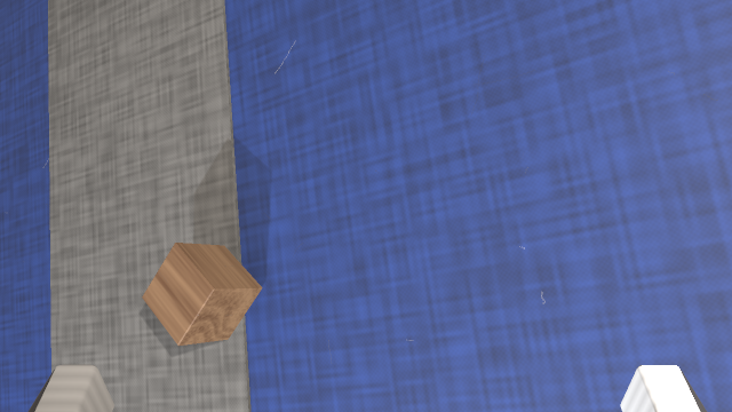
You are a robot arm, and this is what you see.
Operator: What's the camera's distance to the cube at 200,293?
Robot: 359 millimeters
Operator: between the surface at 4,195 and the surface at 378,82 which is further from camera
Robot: the surface at 4,195
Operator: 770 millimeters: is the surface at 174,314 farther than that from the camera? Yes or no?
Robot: no
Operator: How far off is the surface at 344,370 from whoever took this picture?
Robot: 359 millimeters
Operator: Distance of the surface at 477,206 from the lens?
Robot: 327 millimeters
